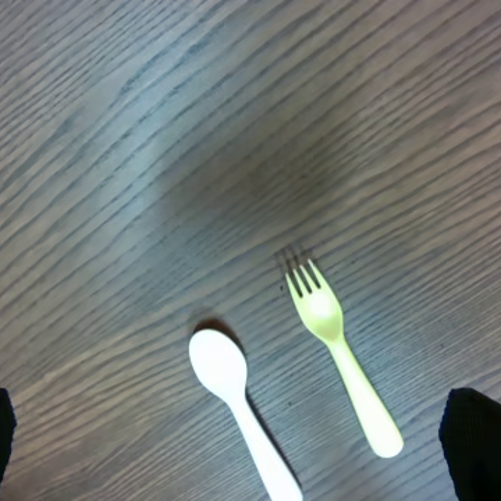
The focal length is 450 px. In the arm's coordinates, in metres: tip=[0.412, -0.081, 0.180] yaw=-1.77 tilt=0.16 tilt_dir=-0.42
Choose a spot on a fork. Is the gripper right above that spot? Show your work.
Fork: pixel (315, 299)
Going straight down, the gripper lands at: (211, 223)
Offset right in the image ~ 0.065 m
Offset up in the image ~ -0.047 m
Image right, in the arm's axes = (cos(yaw), sin(yaw)) = (cos(-1.77), sin(-1.77)) = (-0.198, -0.980)
Image up, in the arm's axes = (-sin(yaw), cos(yaw)) = (0.980, -0.198)
Move = offset right * image right + offset up * image up = 0.065 * (-0.198, -0.980) + (-0.047) * (0.980, -0.198) = (-0.059, -0.054) m
Target = tip + move = (0.412, -0.081) + (-0.059, -0.054) = (0.353, -0.135) m
Length of the move = sqrt((-0.059)**2 + (-0.054)**2) = 0.080 m
Lined up (within 0.02 m)? 0.080 >= 0.02, so no
